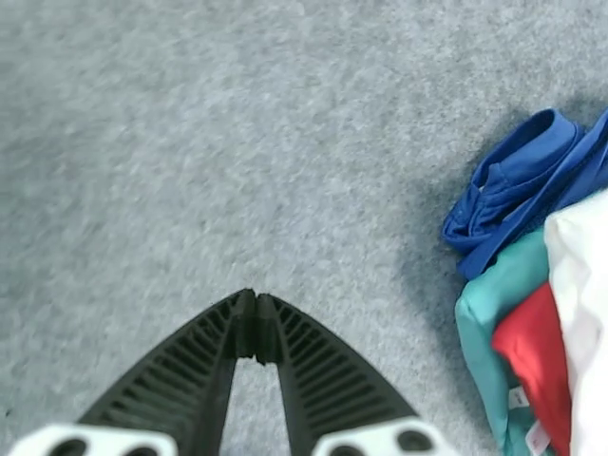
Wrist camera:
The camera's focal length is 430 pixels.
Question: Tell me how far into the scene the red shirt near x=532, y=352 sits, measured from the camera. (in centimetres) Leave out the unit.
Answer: 20.0

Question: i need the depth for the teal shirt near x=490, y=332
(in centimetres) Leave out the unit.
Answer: 21.6

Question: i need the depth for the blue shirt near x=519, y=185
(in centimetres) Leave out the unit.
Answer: 23.2

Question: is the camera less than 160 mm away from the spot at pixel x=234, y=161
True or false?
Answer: False.

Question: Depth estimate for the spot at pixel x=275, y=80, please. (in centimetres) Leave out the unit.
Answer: 24.6

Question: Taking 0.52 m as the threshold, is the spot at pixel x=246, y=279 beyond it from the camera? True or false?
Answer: False.

